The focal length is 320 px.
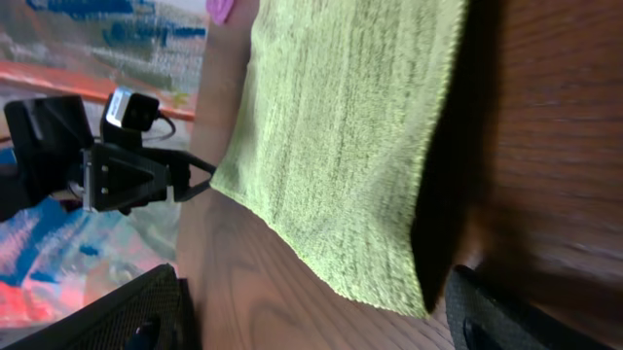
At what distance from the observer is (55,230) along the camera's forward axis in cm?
106.7

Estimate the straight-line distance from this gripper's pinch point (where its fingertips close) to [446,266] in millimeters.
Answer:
45

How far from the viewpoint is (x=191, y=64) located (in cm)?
118.4

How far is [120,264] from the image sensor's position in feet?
3.82

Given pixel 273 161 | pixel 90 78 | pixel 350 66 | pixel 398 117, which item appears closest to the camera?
pixel 398 117

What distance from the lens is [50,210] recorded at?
1.05 meters

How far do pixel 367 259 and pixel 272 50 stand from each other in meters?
0.23

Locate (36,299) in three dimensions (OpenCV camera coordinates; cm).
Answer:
(-93.7, 43.6, 107.8)

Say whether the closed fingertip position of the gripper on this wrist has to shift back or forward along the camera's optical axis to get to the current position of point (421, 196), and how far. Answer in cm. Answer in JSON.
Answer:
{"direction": "forward", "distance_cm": 1.9}

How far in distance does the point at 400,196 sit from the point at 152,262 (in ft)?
4.34

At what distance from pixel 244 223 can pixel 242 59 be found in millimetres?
229

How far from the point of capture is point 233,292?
0.32 m

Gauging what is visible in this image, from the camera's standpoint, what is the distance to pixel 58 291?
109.4cm

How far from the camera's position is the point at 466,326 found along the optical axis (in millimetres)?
78

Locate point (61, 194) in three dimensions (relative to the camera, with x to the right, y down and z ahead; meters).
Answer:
(-0.285, 0.025, 0.362)

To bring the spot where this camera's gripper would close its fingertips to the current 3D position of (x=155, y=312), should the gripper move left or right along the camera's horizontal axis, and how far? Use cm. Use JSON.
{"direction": "left", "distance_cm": 4.0}

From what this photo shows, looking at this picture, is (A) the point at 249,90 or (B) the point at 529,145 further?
(A) the point at 249,90

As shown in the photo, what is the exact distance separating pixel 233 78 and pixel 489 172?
0.43m

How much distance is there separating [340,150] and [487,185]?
80mm

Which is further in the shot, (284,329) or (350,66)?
(284,329)

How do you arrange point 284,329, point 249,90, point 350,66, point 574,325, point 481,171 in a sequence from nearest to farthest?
point 574,325 < point 481,171 < point 350,66 < point 284,329 < point 249,90

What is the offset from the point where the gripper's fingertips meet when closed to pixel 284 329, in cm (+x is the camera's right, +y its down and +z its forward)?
(-1.5, 6.6, 10.9)

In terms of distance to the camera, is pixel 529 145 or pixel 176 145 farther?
pixel 176 145

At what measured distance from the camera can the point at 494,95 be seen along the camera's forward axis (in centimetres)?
9.4

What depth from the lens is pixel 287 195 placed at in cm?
21.6

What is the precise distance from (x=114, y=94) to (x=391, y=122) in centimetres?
32.0

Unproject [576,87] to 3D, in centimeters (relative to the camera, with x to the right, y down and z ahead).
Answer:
(6.4, -2.1, 7.5)
